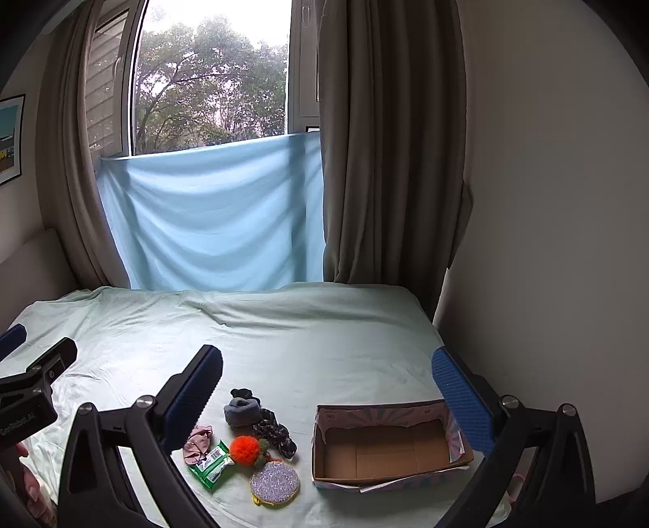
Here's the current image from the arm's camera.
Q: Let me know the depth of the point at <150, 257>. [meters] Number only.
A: 1.111
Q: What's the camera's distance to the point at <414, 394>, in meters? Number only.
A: 0.577
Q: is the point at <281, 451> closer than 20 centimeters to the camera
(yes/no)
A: No.
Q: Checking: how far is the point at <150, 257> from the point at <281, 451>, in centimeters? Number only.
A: 118.7
